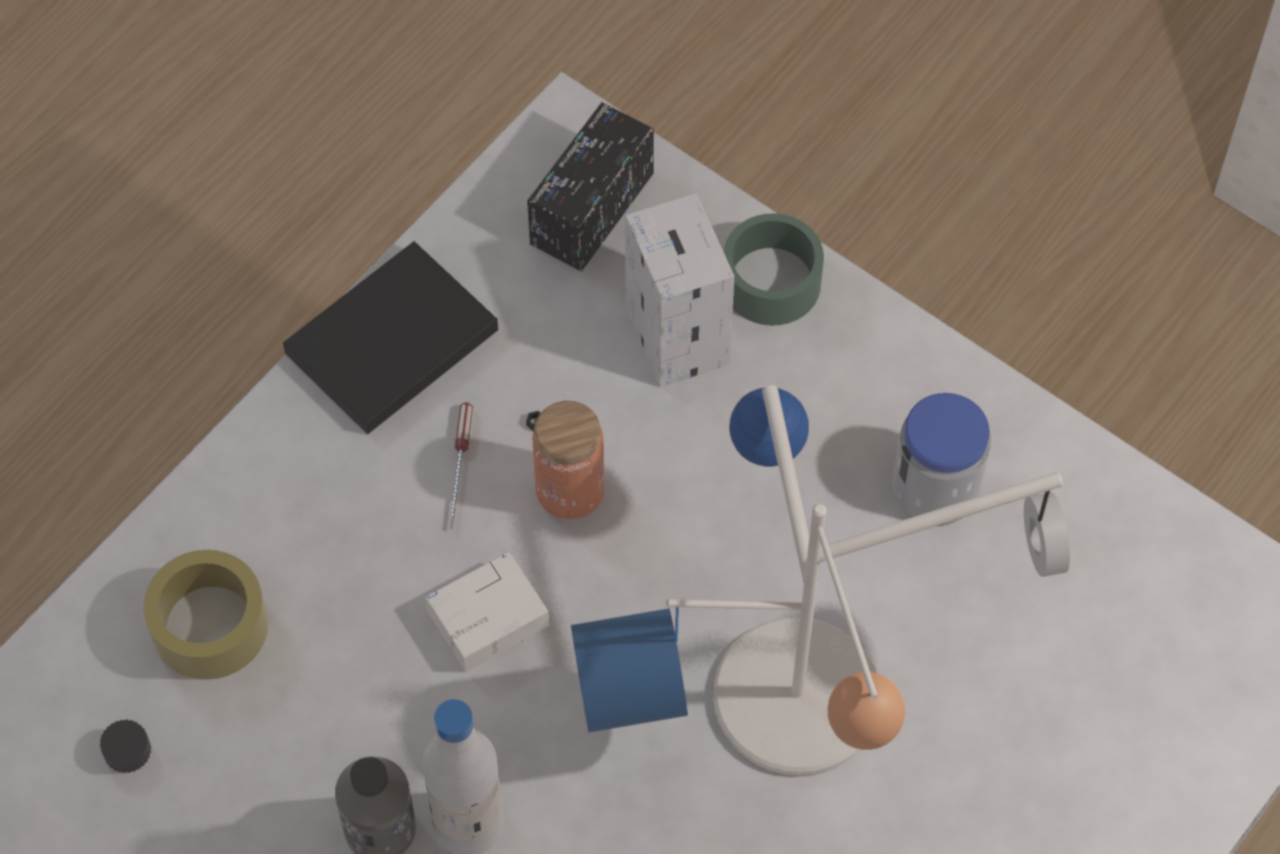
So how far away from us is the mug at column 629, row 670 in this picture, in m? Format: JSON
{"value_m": 2.40}
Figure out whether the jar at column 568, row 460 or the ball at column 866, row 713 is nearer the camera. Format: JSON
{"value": "ball"}
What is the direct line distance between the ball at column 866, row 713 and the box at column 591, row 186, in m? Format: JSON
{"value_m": 0.76}
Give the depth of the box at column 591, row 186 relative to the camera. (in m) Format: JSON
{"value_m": 2.72}
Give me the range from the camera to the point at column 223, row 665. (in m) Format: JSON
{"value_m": 2.55}
